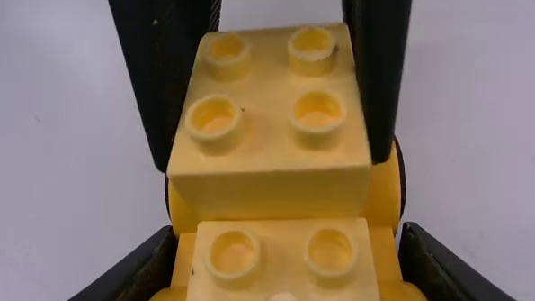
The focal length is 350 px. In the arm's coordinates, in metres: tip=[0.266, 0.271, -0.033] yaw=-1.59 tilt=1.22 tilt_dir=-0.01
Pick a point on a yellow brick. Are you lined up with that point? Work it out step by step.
Yellow brick: at (271, 95)
Going straight down, the gripper lands at: (291, 245)
Gap right in the picture ≈ -0.002 m
Gap up in the picture ≈ 0.008 m
Picture right, in the arm's axes = (cos(yaw), sin(yaw)) = (cos(-1.59), sin(-1.59)) = (-0.019, -1.000)
Picture up, in the arm's axes = (-sin(yaw), cos(yaw)) = (1.000, -0.019)
Move = gap right × picture right + gap up × picture up = -0.002 × (-0.019, -1.000) + 0.008 × (1.000, -0.019) = (0.008, 0.002) m
Goal = tip + move = (0.266, 0.271) + (0.008, 0.002) = (0.274, 0.273) m
Distance to move = √(0.008² + 0.002²) = 0.008 m
Lined up (within 0.02 m)? 0.008 < 0.02, so yes
